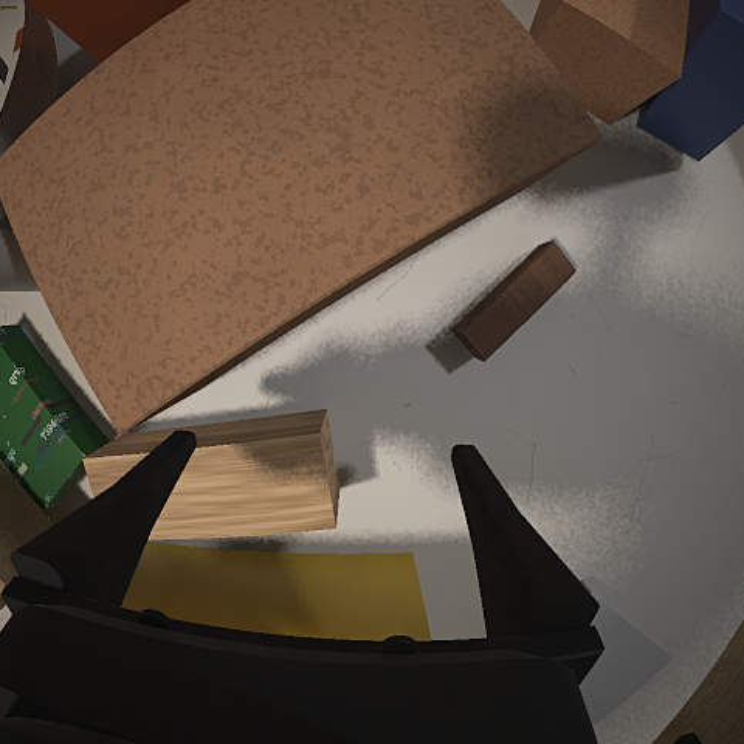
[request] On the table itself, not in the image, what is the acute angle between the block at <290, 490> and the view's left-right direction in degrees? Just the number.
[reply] 8
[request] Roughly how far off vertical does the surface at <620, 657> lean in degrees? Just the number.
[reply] 90
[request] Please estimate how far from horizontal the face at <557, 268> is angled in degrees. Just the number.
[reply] 0
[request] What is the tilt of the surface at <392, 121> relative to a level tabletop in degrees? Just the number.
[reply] 0
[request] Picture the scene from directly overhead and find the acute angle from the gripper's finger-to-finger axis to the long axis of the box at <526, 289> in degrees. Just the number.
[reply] 45
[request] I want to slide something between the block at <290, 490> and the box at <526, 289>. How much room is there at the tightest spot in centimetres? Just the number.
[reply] 6
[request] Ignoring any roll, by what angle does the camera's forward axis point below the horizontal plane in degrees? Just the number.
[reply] 81
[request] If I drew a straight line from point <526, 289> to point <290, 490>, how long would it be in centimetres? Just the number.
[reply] 11
